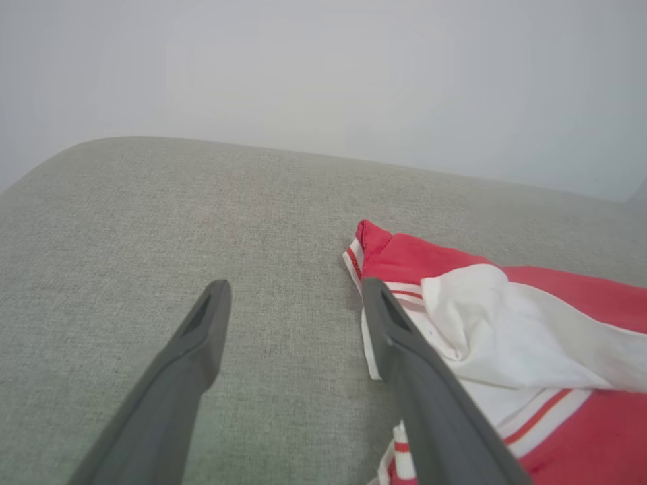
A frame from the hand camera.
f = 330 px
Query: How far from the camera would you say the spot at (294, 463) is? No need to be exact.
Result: 0.15 m
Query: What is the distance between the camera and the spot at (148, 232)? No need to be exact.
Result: 0.24 m
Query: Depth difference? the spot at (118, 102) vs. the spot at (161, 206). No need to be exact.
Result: 0.21 m
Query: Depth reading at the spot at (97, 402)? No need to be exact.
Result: 0.15 m
